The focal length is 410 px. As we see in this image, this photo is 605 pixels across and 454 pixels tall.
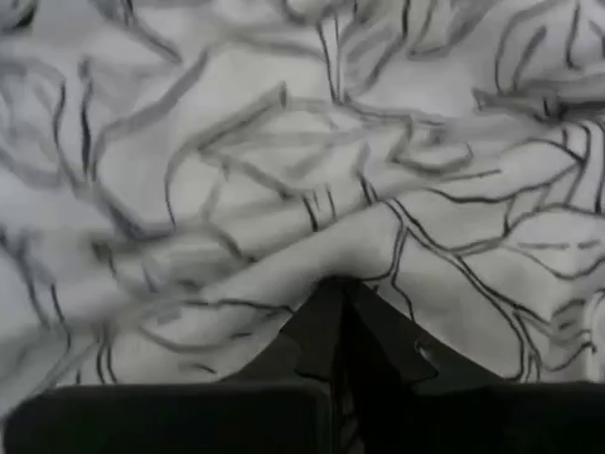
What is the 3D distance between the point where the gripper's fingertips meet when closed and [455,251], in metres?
0.035

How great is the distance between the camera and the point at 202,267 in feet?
0.347

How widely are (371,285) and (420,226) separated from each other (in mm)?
22

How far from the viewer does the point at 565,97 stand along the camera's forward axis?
12.6 cm

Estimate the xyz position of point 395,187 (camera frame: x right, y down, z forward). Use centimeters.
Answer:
(2.6, -1.1, 11.5)

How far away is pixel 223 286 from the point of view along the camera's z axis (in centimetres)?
10.3

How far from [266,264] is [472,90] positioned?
8.7 cm

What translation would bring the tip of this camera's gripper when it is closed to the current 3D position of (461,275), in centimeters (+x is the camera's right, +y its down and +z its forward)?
(3.4, -0.7, 0.2)

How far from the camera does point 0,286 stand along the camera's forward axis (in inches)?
4.09

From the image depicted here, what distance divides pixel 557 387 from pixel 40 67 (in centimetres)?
13.8

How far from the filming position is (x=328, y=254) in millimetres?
106

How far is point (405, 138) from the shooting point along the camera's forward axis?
0.395ft

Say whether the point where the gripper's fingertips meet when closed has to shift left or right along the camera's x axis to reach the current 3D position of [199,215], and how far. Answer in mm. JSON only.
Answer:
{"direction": "left", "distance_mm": 37}

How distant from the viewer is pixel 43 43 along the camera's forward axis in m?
0.115

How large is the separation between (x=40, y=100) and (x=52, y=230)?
0.124 ft

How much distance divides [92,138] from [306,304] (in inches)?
2.98

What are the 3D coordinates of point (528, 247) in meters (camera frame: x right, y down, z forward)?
(0.064, 0.006, 0.115)

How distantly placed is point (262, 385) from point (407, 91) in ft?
0.368

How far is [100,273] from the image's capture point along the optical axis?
10.7cm

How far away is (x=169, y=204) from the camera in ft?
0.354

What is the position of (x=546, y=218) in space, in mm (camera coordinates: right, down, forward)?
(70, -2, 116)
